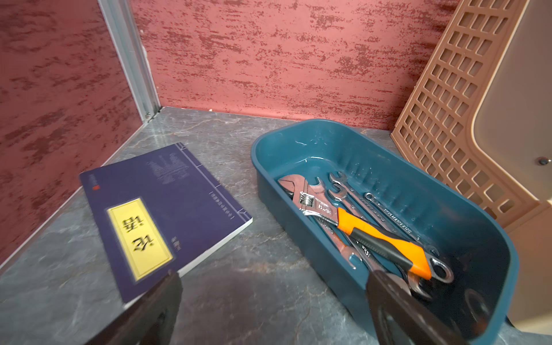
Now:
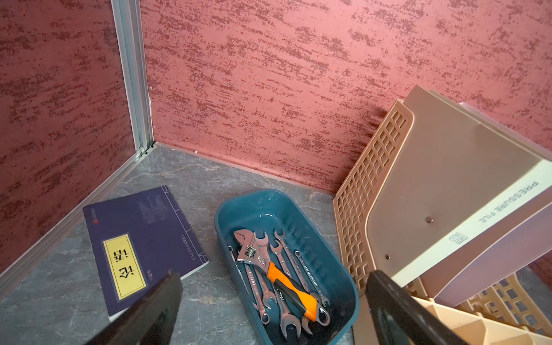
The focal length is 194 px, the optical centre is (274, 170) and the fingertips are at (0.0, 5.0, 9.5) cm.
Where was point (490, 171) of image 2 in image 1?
out of view
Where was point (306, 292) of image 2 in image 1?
[404, 240]
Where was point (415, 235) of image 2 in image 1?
out of view
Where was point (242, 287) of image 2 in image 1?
[314, 243]
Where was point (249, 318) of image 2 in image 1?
[328, 285]
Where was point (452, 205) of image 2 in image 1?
out of view
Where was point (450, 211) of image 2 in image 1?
out of view
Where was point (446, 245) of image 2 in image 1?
out of view
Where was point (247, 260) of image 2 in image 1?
[305, 210]
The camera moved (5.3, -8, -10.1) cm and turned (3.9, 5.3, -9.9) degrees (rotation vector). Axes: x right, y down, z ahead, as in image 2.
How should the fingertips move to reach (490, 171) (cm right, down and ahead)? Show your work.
In image 1: out of view, so can't triangulate
Depth by eye ≈ 19.6 cm
Right of the camera ≈ 22.0 cm
Down from the camera ≈ 0.0 cm
From the fingertips = (right, down, depth) - fingertips = (22.0, 0.0, 19.6) - (0.0, 5.0, 9.5) = (22.0, -5.0, 10.1) cm
If I closed now, would that point be between the fingertips? no
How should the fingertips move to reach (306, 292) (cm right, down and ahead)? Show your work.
In image 1: (404, 240)
Lens distortion: small
With the camera's turn undone = (404, 240) rotated by (-3.9, -5.3, 9.9) degrees = (369, 271)
Disparity in x = 369 - 306 = 63 px
Pixels from centre = 369 - 274 = 95 px
Depth = (focal length · move right - pixels from centre · move ahead) / disparity = (194 · 5.3 - 95 · (-10.1)) / 63 = (1028.2 - (-959.5)) / 63 = 1987.7 / 63 = 31.6 cm
Right of the camera ≈ 5.3 cm
Down from the camera ≈ 18.6 cm
From the fingertips = (right, down, depth) - fingertips = (5.3, 18.6, 31.6) - (0.0, 5.0, 9.5) = (5.3, 13.6, 22.1) cm
If I closed now, would that point be between the fingertips? no
